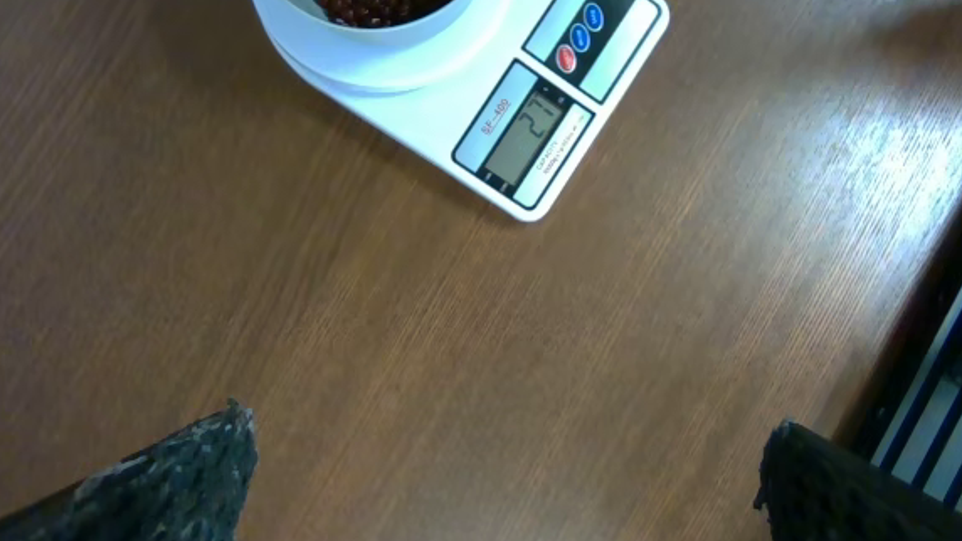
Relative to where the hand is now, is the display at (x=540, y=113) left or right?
right
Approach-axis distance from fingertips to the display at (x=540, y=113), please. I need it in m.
0.241
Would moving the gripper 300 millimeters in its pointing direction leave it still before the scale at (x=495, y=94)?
No
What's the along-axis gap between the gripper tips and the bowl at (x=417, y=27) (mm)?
198
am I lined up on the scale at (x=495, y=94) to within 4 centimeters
Yes
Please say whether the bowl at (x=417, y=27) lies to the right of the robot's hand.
No
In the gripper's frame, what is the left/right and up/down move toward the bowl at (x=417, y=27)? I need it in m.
left 0.045, then up 0.056
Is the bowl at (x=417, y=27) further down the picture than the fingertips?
No
